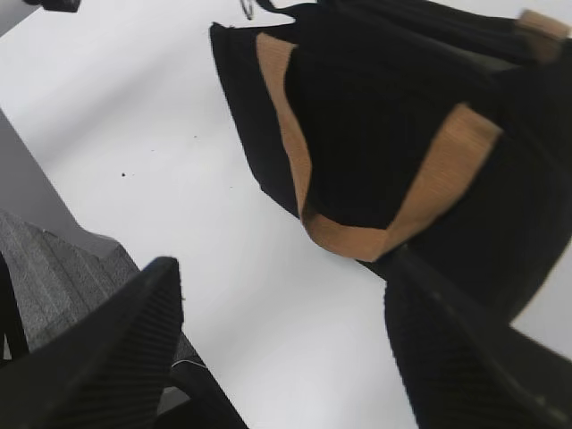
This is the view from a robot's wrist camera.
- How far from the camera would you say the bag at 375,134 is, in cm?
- Close to 28 cm.
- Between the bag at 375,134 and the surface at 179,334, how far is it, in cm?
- Just about 20 cm.
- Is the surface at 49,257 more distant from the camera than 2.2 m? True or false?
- false
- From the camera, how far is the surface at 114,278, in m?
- Maybe 1.38 m.
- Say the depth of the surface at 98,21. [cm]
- Somewhere near 63 cm.
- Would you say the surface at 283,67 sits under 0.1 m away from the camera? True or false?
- false
